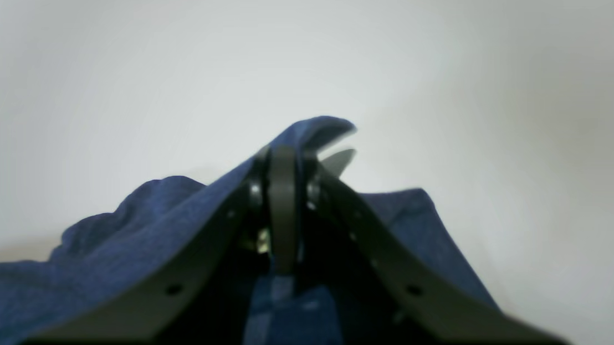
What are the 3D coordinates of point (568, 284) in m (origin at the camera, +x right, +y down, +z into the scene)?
(0.139, 0.060, 0.155)

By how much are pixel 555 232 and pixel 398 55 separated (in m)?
0.141

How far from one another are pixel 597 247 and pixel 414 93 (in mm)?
132

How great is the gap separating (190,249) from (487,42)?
0.219 meters

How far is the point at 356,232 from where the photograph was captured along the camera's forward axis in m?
0.075

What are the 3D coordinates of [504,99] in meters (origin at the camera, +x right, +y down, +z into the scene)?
(0.122, -0.045, 0.187)

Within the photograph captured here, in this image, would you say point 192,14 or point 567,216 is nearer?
point 567,216

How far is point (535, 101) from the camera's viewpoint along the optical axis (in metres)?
0.184

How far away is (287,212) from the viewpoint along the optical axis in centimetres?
9.4

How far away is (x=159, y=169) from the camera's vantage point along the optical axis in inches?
8.07

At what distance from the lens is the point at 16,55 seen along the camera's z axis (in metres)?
0.248

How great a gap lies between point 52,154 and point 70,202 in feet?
0.135

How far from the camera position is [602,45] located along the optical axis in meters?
0.187

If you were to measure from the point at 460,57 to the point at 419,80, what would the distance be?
0.031 metres

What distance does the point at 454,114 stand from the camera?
0.189 m

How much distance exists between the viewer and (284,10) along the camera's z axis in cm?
22.6

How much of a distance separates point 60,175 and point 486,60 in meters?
0.297

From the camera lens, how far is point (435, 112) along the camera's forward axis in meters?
0.191

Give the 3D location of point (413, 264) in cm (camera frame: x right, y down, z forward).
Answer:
(2.3, 2.0, 6.4)
